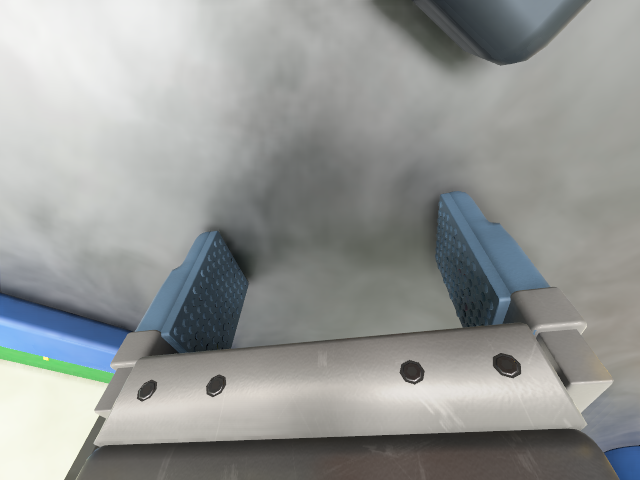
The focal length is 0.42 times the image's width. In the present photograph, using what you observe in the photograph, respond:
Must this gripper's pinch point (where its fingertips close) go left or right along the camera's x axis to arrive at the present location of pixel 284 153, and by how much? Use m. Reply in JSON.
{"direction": "left", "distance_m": 0.018}

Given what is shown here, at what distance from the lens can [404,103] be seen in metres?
0.093

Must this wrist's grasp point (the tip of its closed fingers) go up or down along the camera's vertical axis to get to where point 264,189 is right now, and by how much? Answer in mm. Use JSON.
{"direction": "up", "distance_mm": 23}

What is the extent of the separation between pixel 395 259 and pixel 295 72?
0.092m

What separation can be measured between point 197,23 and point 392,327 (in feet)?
0.565

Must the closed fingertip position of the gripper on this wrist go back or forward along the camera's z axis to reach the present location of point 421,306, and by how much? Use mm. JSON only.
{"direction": "forward", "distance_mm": 32}

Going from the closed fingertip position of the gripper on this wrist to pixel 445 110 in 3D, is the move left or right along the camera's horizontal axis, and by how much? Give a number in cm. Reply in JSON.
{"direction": "right", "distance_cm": 3.7}

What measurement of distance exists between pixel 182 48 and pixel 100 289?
0.462 feet

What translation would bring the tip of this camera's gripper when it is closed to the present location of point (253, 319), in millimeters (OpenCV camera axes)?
(-46, 47, 44)

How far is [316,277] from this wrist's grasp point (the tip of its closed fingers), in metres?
0.026

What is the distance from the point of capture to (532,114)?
0.308ft

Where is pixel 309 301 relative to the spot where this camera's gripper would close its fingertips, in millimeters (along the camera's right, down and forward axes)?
(-11, 33, 31)

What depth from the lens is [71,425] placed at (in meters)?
2.051

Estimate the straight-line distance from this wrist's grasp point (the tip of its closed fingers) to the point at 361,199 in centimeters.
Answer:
2.7

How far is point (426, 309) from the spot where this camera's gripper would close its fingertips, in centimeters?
7.7

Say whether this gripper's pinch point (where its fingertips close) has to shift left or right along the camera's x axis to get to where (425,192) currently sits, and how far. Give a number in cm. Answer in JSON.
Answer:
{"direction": "right", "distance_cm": 3.8}

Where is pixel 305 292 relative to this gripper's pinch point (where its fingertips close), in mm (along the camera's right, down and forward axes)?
(-13, 27, 26)

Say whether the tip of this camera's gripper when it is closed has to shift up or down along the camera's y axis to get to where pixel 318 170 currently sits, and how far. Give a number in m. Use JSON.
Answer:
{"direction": "up", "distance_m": 0.029}

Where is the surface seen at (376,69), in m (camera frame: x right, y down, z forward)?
(0.017, -0.052, 0.086)

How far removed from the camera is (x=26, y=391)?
6.682ft
